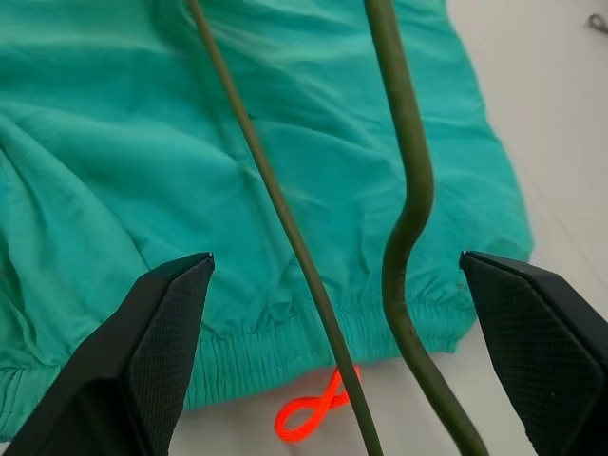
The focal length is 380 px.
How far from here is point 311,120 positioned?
210 millimetres

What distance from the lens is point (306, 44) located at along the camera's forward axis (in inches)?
9.74

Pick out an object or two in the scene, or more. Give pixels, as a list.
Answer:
- small orange tag (310, 409)

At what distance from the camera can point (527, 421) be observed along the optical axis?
7.3 centimetres

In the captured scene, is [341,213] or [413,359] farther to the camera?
[341,213]

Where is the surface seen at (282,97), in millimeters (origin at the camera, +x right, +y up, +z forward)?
(-10, 75, 212)

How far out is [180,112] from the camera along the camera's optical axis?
19.1 cm

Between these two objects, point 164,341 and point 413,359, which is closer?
point 164,341

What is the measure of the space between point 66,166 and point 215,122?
74 millimetres

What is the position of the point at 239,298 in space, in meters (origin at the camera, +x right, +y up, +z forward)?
(-0.025, -0.029, 0.152)

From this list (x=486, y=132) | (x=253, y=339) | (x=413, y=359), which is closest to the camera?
(x=413, y=359)

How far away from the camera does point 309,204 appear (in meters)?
0.184

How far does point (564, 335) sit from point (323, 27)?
264 mm

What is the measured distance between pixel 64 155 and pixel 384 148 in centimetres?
15.8

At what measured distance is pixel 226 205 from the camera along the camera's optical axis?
6.59 inches

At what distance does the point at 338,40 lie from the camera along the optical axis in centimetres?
26.4

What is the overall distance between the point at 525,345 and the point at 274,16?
0.256m

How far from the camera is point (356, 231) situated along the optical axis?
179mm
